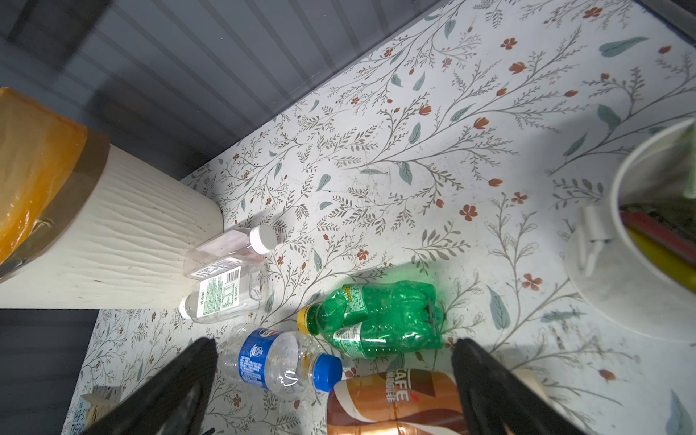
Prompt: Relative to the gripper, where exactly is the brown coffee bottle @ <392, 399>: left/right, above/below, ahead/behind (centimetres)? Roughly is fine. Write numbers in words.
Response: Right four centimetres, down twelve centimetres, forward five centimetres.

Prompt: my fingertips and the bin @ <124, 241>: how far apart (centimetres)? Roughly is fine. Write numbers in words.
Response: Thirty-eight centimetres.

